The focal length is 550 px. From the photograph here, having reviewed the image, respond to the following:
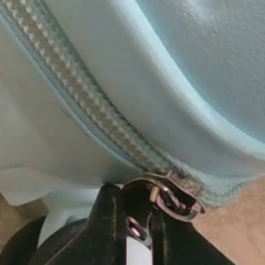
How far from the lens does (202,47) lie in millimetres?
86

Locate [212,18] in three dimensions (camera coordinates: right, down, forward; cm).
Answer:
(1.2, -1.7, 8.2)

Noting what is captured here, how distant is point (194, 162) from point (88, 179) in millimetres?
40

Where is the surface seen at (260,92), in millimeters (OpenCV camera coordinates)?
(20, -6, 86)

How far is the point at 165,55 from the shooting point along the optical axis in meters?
0.089

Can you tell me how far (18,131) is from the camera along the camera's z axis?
139 mm

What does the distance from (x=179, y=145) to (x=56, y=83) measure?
0.027 metres

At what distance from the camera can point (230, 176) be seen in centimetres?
11.0

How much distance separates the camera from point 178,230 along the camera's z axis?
4.11 inches

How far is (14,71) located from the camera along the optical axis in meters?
0.117

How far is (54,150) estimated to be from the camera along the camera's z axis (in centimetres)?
13.5

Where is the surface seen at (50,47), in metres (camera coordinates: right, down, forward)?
(-0.015, -0.016, 0.101)

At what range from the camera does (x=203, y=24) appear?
0.083 meters

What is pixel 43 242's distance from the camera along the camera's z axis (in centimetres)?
19.7
